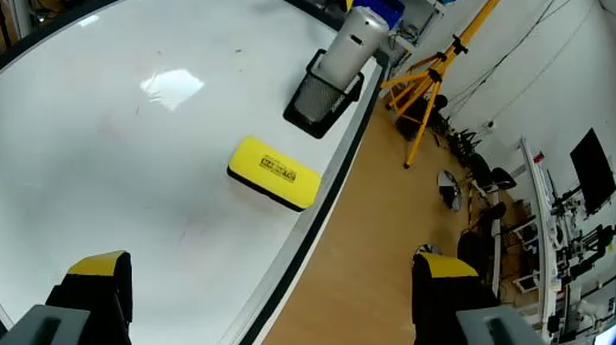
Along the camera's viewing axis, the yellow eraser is 0.29 m out.
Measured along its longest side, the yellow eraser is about 0.11 m.
